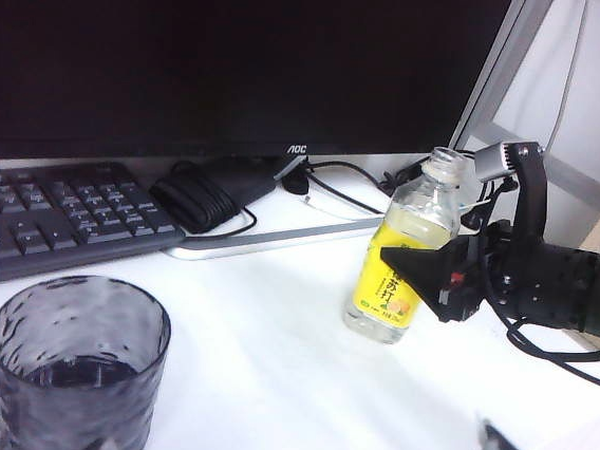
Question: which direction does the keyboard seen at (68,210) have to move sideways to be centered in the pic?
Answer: Right

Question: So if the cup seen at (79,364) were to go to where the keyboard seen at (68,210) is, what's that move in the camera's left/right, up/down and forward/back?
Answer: Left 9.4 cm; up 9.4 cm; forward 15.5 cm

